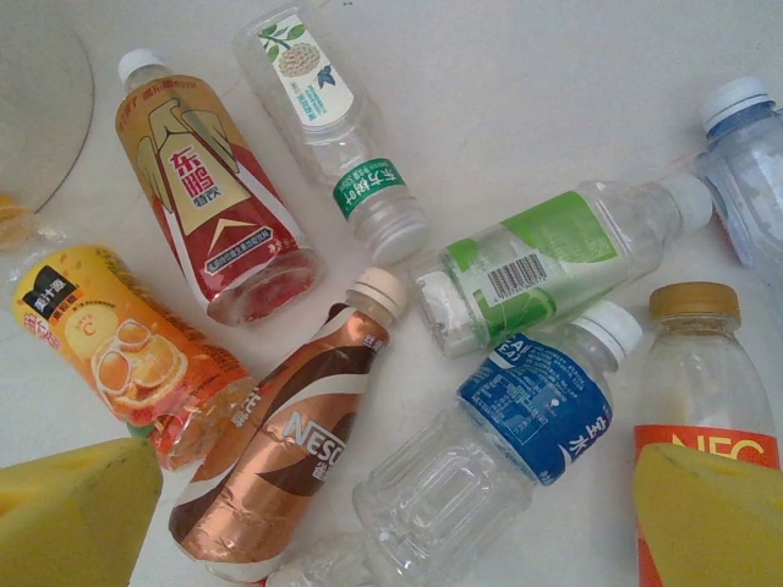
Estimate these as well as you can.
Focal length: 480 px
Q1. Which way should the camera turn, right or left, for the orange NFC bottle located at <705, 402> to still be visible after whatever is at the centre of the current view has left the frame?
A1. right

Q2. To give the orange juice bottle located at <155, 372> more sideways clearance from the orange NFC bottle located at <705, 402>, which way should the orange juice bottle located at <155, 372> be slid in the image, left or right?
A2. left

